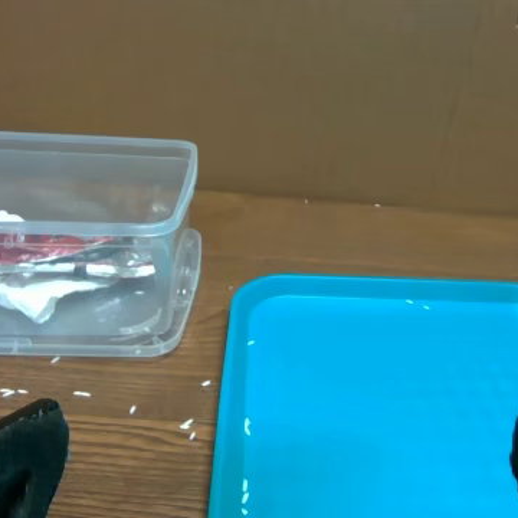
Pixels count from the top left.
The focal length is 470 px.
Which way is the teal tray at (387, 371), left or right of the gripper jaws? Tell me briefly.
Right, judging by the image.
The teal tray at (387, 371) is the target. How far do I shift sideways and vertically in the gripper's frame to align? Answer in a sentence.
It's 70 mm to the right and 153 mm down in the gripper's frame.
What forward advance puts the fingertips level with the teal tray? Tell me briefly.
202 mm.
